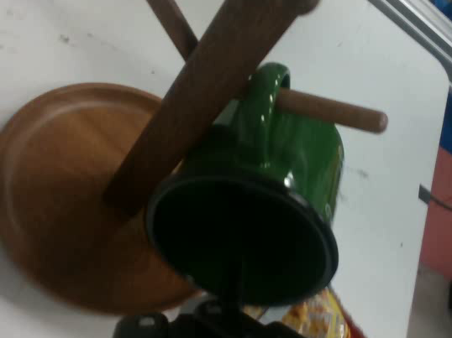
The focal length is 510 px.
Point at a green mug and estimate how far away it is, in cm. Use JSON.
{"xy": [244, 212], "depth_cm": 29.3}
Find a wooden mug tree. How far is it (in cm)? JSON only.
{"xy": [88, 149], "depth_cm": 32.2}
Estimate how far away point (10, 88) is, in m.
0.32
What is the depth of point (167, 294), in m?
0.30
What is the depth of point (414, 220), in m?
0.47
